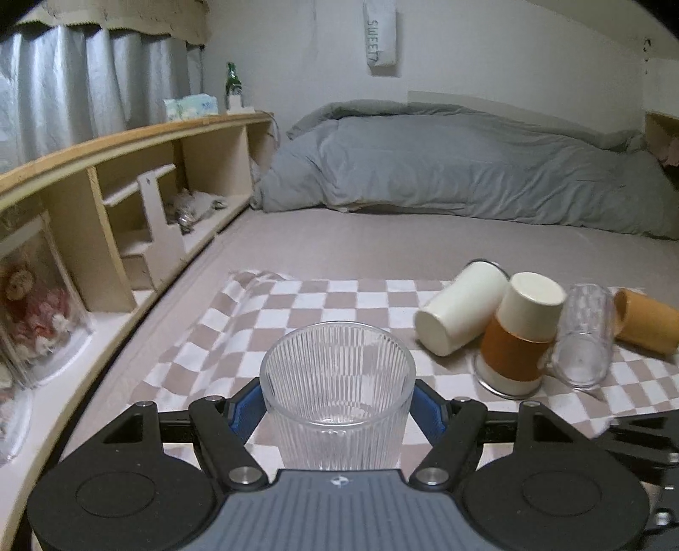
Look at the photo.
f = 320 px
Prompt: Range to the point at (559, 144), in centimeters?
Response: roughly 92.6 cm

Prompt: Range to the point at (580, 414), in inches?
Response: roughly 9.4 in

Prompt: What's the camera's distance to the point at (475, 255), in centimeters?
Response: roughly 69.4 cm

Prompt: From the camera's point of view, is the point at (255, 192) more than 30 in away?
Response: yep

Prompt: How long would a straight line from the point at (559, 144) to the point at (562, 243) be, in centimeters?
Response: roughly 55.6 cm

